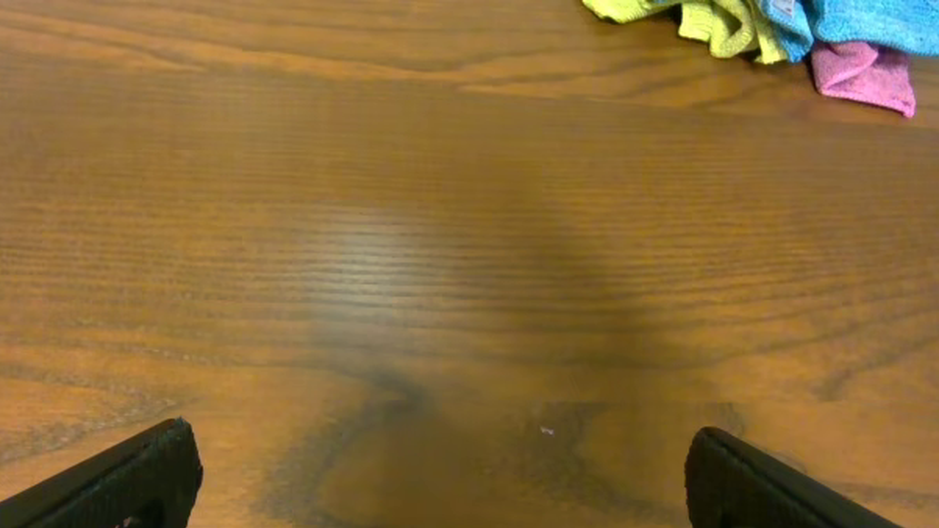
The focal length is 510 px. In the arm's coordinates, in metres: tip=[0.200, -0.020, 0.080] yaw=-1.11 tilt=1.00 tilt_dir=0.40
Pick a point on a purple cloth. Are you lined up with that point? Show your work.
Purple cloth: pixel (860, 69)
Going straight down, the gripper lands at: (410, 525)
Offset right in the picture: about 0.269 m
Offset up in the picture: about 0.261 m
Picture right, in the arm's axes = (cos(yaw), sin(yaw)) = (cos(-1.11), sin(-1.11)) = (0.445, -0.896)
Picture up, in the arm's axes = (-sin(yaw), cos(yaw)) = (0.896, 0.445)
Move = offset right * picture right + offset up * picture up = 0.269 * (0.445, -0.896) + 0.261 * (0.896, 0.445) = (0.354, -0.125) m
New position = tip + move = (0.200, -0.020) + (0.354, -0.125) = (0.554, -0.145) m
Distance to move = sqrt(0.354^2 + (-0.125)^2) = 0.375 m
Lined up (within 0.02 m)? 0.375 >= 0.02, so no
